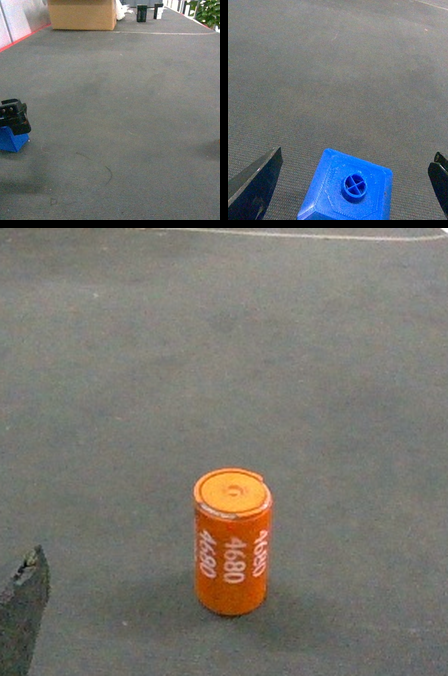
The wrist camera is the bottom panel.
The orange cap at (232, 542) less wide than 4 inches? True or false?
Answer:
true
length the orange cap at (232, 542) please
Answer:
That's around 3.6 inches.
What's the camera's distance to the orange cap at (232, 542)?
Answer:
Depth: 13.2 inches.
